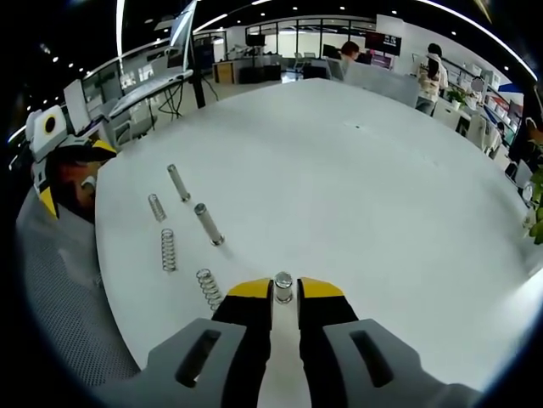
**Question:** In this picture, how far from the camera is the end pin near (284, 286)?
(A) 4.3 inches
(B) 2.6 inches
**Answer:** A

**Question:** In this picture, how far from the camera is the surface at (423, 222)?
(A) 7.8 inches
(B) 12.2 inches
**Answer:** A

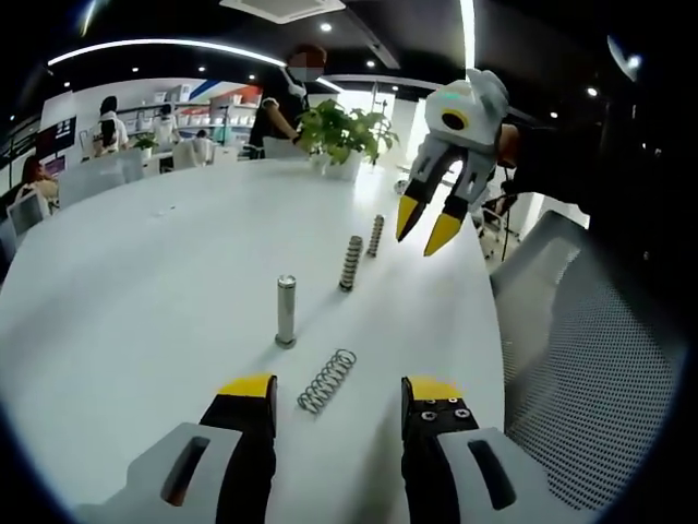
**Question:** In this picture, how far from the camera is the table near (480, 329)?
(A) 4.8 inches
(B) 2.7 inches
(C) 8.6 inches
**Answer:** C

**Question:** In this picture, how far from the camera is the surface at (372, 382)?
(A) 11.7 inches
(B) 5.9 inches
**Answer:** B

